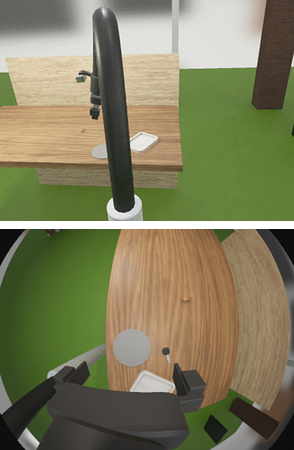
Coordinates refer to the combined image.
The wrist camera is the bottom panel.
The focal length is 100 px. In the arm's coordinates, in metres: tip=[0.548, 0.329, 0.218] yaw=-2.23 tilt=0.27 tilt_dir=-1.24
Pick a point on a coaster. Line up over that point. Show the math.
Coaster: at (131, 348)
Spot straight below the gripper: (129, 347)
Offset right in the picture ≈ 0.005 m
Offset up in the picture ≈ -0.001 m
Picture right, in the arm's axes = (cos(yaw), sin(yaw)) = (cos(-2.23), sin(-2.23)) = (-0.612, -0.790)
Picture up, in the arm's axes = (-sin(yaw), cos(yaw)) = (0.790, -0.612)
Move = offset right × picture right + offset up × picture up = 0.005 × (-0.612, -0.790) + (-0.001) × (0.790, -0.612) = (-0.004, -0.003) m
Target = tip + move = (0.548, 0.329) + (-0.004, -0.003) = (0.544, 0.326) m
Length of the move = √((-0.004)² + (-0.003)²) = 0.005 m
Lined up before the move (within 0.02 m)? 0.005 < 0.02, so yes
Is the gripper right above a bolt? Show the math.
Bolt: at (186, 299)
Spot straight below the gripper: (129, 347)
Offset right in the picture ≈ 0.168 m
Offset up in the picture ≈ 0.141 m
Picture right, in the arm's axes = (cos(yaw), sin(yaw)) = (cos(-2.23), sin(-2.23)) = (-0.612, -0.790)
Picture up, in the arm's axes = (-sin(yaw), cos(yaw)) = (0.790, -0.612)
Move = offset right × picture right + offset up × picture up = 0.168 × (-0.612, -0.790) + 0.141 × (0.790, -0.612) = (0.009, -0.219) m
Target = tip + move = (0.548, 0.329) + (0.009, -0.219) = (0.557, 0.110) m
Length of the move = √(0.009² + (-0.219)²) = 0.219 m
Lined up (within 0.02 m)? 0.219 ≥ 0.02, so no
